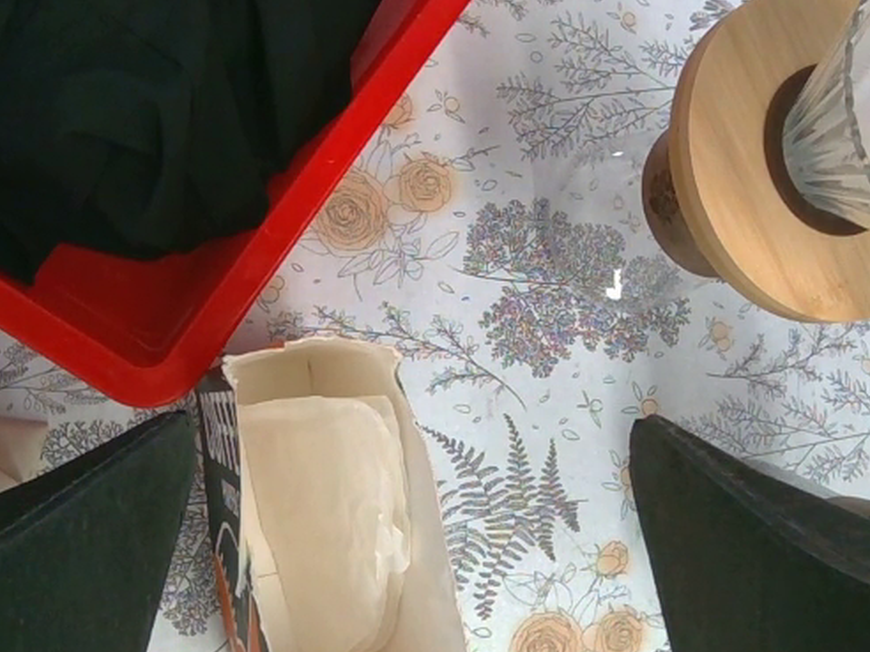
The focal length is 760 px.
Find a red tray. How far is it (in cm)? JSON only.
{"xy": [126, 320], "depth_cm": 32.4}
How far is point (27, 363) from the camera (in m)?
0.32
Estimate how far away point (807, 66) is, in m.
0.26
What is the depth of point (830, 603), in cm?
7.8
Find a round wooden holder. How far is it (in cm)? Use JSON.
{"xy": [741, 232], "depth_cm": 25.0}
